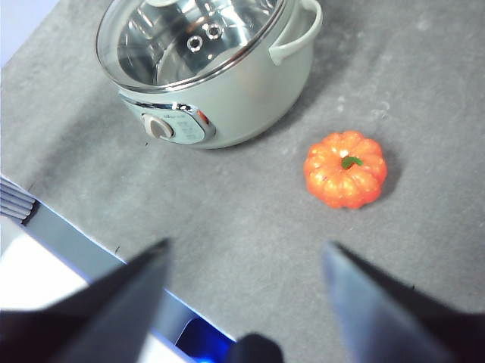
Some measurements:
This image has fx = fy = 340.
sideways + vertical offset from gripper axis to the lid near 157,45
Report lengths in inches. 5.0 left, then 2.9 up
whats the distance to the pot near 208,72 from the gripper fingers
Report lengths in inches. 9.3
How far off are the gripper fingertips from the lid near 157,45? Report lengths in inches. 17.0
